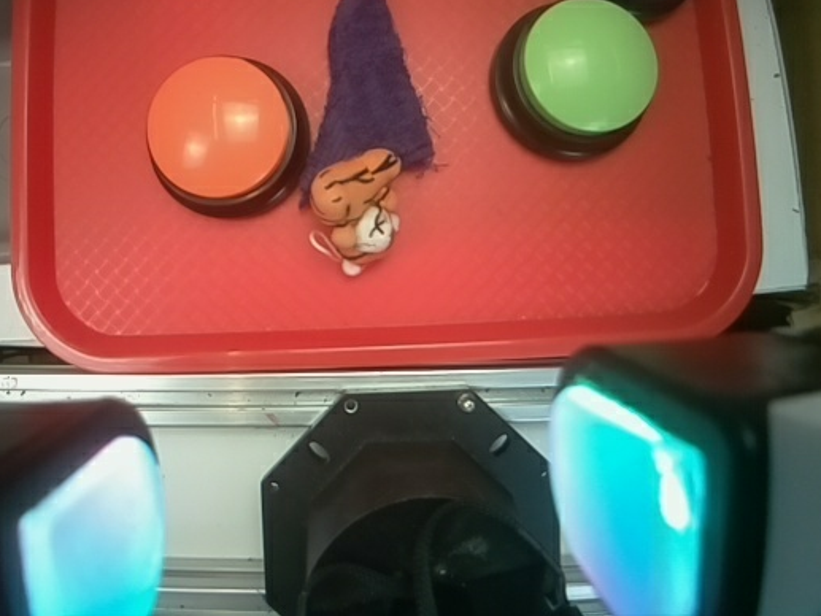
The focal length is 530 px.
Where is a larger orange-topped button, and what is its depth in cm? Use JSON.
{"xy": [218, 124], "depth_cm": 25.8}
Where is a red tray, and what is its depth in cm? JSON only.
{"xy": [516, 251], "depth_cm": 29.1}
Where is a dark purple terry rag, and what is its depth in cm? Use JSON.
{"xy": [372, 77], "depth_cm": 28.0}
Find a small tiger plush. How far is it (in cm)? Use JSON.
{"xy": [356, 197], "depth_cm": 25.2}
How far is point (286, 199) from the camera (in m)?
0.290
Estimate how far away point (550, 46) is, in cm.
26.0
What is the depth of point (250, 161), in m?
0.260
